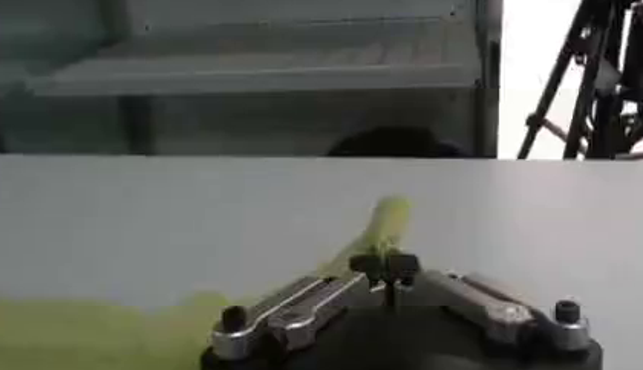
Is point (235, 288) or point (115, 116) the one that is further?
point (115, 116)

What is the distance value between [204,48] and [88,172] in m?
0.720

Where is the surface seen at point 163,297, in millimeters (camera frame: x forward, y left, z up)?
(305, 90, -64)

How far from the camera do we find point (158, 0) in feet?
4.253

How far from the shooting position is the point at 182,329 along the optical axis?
10.99 inches

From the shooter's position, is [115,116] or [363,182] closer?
[363,182]

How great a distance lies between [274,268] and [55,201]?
0.224 m

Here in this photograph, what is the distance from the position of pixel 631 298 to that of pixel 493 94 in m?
0.532

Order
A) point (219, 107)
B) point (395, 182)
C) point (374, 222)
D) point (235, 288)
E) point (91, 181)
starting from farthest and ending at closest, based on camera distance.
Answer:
point (219, 107), point (91, 181), point (395, 182), point (374, 222), point (235, 288)

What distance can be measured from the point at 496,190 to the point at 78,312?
279 mm

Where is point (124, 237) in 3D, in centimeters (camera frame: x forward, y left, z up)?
(36.8, 13.5, -3.6)

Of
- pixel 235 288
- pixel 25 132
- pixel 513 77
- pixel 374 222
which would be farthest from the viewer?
pixel 513 77

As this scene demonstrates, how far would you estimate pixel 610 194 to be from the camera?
0.337 meters

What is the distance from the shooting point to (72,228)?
0.388 meters

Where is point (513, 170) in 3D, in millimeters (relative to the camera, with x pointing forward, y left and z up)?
(384, -151, 11)

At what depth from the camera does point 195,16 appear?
1288mm

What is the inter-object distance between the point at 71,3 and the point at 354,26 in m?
0.642

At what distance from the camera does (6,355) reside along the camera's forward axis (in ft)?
0.924

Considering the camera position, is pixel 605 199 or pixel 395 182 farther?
pixel 395 182

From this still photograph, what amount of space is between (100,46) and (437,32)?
813mm

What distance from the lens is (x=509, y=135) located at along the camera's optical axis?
1.276 metres

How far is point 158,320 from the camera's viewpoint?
28.8 cm

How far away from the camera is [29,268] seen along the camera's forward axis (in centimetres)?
34.9
